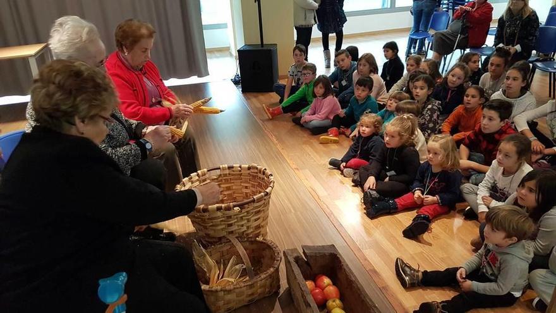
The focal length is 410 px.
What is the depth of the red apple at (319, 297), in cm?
166.8
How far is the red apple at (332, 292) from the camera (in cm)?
167.4
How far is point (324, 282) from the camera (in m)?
1.712
